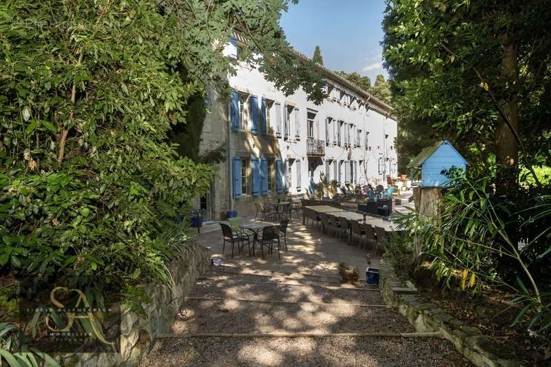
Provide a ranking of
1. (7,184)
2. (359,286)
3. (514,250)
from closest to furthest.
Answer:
(7,184)
(514,250)
(359,286)

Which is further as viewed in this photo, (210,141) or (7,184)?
(210,141)

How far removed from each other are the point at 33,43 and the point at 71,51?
0.31 metres

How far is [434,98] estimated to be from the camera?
4715 millimetres

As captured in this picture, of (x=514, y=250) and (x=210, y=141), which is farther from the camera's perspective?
(x=210, y=141)

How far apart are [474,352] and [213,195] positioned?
1204cm

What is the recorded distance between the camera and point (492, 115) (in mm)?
4441

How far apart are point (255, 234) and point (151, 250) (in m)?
5.04

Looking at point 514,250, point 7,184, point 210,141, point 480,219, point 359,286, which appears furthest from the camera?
point 210,141

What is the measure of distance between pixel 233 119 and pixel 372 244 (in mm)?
7893

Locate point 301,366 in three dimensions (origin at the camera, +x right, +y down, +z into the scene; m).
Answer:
(0.23, 1.66, 3.22)

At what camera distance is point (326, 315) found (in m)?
4.50

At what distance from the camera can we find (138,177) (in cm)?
345

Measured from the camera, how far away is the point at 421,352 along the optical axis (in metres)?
3.35

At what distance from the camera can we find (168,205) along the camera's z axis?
380 centimetres

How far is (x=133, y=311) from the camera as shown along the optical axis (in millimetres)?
3084

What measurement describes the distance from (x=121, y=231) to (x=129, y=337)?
3.03 feet

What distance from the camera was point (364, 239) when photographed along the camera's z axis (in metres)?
9.97

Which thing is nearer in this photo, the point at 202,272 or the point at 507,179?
the point at 507,179

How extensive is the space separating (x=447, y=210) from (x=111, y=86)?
3.68 m

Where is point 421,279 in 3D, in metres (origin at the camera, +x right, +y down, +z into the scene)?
(1.94, 1.28, 4.72)

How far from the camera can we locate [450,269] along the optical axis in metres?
3.75

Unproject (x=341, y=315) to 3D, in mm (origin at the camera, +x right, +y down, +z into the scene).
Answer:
(848, 1679, 4523)
